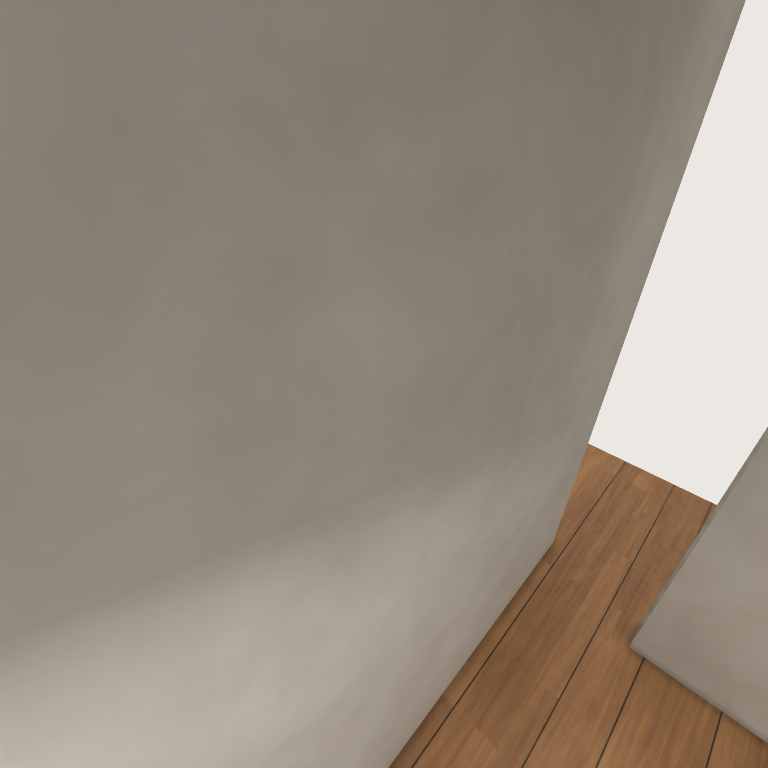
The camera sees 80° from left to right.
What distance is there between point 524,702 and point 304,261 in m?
2.316

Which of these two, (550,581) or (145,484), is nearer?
(145,484)

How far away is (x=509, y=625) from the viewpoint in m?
2.323

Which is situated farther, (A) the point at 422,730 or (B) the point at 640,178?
(A) the point at 422,730

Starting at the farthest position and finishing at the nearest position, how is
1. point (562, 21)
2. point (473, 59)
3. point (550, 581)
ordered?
point (550, 581) > point (562, 21) > point (473, 59)

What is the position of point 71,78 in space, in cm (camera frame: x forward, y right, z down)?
(29.8, -20.5, -20.0)

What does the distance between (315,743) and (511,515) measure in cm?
93.9

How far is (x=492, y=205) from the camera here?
73.5 centimetres

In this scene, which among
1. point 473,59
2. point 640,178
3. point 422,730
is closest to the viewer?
point 473,59

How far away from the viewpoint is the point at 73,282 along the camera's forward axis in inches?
13.58

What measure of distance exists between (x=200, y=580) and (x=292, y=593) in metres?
0.220

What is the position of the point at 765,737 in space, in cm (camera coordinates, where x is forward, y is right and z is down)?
(191.9, 161.3, 149.5)

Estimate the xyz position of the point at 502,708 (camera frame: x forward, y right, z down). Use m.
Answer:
(2.024, 0.529, 1.448)

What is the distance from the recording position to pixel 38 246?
32.0 centimetres

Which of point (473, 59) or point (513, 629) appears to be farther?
point (513, 629)

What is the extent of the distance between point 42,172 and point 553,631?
2666mm

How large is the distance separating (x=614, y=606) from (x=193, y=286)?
8.995 feet

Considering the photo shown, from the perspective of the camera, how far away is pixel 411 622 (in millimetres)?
1304

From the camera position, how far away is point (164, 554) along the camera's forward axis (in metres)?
0.519

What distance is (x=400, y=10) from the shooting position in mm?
461

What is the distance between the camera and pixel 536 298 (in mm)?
1026

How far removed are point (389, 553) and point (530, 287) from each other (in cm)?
65.3

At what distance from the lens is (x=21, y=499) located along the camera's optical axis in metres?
0.380
